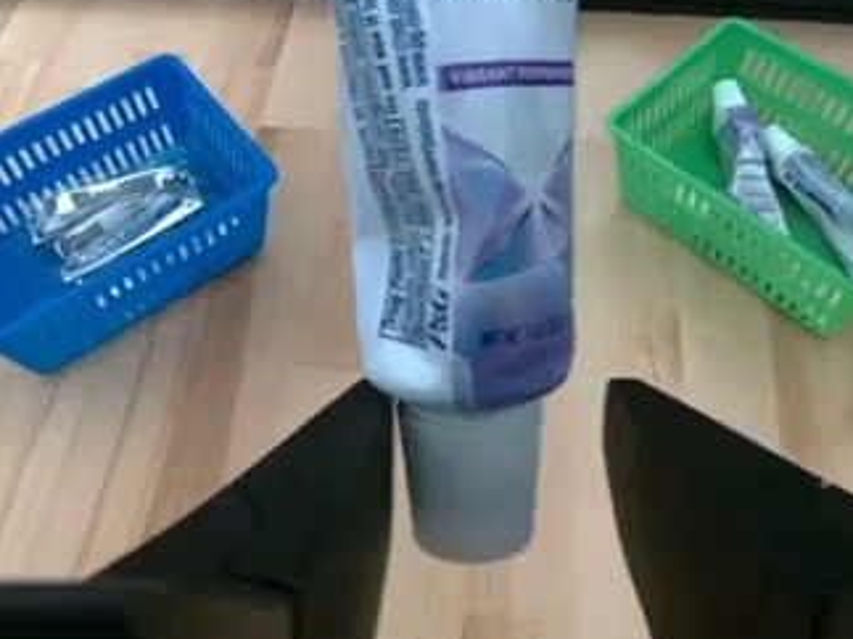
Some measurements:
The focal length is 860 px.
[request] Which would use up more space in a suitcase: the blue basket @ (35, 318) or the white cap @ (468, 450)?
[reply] the blue basket
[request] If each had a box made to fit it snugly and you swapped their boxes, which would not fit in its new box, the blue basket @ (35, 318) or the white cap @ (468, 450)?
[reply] the blue basket
